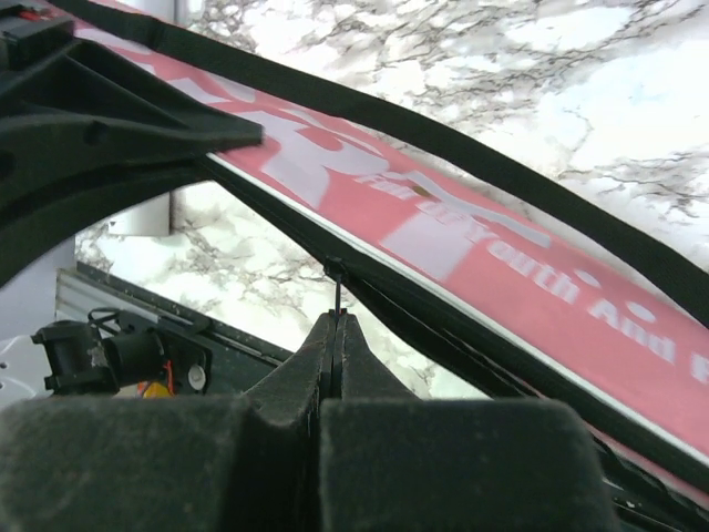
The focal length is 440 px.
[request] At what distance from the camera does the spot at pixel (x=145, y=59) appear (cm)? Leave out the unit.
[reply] 26.0
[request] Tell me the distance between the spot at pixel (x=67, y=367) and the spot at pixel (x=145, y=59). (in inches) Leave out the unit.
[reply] 12.8
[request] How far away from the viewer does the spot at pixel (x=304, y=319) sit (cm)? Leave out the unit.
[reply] 42.3
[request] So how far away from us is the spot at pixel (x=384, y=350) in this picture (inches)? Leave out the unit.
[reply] 14.7
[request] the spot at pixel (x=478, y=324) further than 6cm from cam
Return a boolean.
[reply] True
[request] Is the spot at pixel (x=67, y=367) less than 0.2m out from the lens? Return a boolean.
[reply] False
